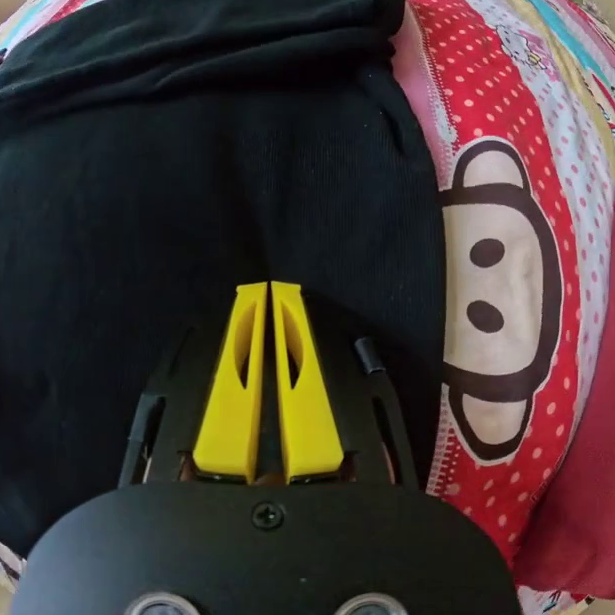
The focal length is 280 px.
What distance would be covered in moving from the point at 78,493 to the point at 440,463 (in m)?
0.223

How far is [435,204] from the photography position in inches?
5.57

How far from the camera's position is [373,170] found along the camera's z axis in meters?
0.152

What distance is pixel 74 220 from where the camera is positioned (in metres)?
0.144

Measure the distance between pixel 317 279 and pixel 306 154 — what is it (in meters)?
0.079

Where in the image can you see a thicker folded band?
(187, 35)

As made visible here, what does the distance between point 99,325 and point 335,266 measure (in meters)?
0.142

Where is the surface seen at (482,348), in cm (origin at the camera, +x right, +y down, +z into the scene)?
(10.1, 2.4, 14.6)

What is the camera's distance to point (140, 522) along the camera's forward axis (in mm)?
39

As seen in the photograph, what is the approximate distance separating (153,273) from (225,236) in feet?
0.155

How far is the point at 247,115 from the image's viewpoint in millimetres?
159

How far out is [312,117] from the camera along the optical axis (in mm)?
160

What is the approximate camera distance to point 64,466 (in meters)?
0.119

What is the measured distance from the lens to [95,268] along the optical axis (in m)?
0.141

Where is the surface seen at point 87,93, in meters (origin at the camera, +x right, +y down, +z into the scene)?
(-0.184, -0.189, 0.149)
